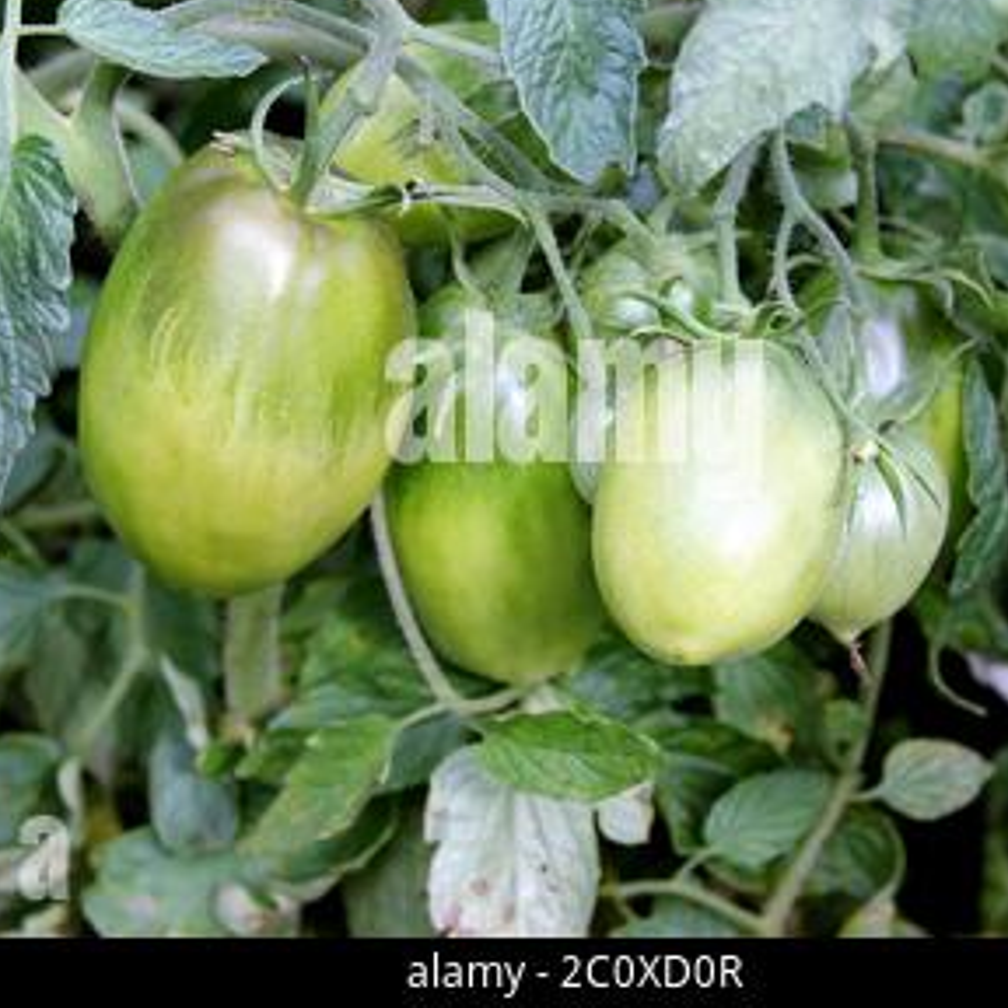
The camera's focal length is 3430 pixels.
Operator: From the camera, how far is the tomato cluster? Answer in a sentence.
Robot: The tomato cluster sits 62.0 cm from the camera.
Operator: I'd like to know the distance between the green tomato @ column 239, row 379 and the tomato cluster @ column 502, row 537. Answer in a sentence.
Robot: The segment joining the green tomato @ column 239, row 379 and the tomato cluster @ column 502, row 537 has a length of 6.1 cm.
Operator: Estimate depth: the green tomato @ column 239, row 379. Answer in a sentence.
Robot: The green tomato @ column 239, row 379 sits 58.9 cm from the camera.
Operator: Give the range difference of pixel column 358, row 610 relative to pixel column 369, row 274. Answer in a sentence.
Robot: The depth gap between pixel column 369, row 274 and the farther pixel column 358, row 610 is 11.9 cm.
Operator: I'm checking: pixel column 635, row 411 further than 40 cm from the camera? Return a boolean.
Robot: True
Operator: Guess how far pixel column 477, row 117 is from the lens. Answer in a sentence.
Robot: Measured from the camera, pixel column 477, row 117 is 62.4 cm away.
